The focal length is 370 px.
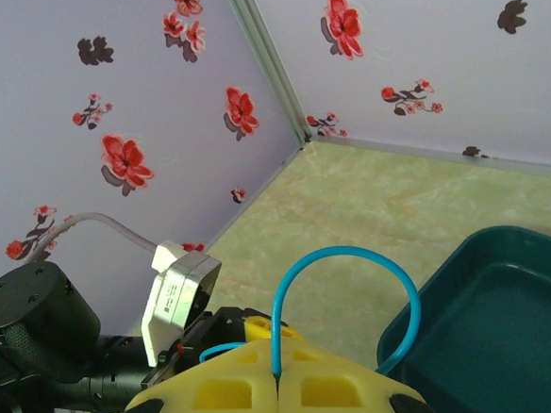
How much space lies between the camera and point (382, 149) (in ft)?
2.481

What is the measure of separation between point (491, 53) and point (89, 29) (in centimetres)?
61.1

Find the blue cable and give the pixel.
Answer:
(342, 251)

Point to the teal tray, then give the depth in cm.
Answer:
(493, 316), 43.3 cm

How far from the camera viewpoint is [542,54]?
47.5 centimetres

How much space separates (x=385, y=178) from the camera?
0.681 meters

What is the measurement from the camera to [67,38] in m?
0.572

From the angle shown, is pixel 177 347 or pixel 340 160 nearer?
pixel 177 347

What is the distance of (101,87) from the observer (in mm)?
620

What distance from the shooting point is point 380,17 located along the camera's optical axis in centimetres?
58.8

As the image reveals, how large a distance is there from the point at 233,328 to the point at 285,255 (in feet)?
1.183

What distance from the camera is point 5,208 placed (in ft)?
1.866

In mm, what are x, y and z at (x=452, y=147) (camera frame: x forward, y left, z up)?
(671, -321, 107)

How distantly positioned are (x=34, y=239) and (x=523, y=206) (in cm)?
76.4

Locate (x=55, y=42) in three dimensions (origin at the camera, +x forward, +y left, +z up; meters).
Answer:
(0.562, 0.342, 0.254)

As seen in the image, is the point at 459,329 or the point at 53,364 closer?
the point at 53,364

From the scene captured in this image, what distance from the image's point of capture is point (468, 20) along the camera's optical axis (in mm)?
506

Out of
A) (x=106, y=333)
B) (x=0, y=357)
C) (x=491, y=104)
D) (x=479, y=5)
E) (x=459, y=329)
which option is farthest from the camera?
(x=106, y=333)

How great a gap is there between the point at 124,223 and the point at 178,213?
11.5 centimetres
